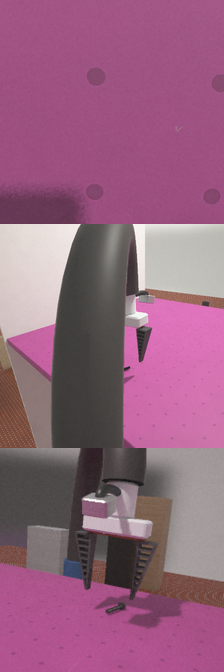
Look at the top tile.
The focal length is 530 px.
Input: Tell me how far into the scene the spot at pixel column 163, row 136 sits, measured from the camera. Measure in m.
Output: 0.192 m.
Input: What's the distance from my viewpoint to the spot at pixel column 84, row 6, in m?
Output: 0.182 m.
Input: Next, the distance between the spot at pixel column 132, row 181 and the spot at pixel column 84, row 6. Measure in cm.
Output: 6.5 cm.
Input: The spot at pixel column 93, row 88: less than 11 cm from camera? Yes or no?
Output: No.
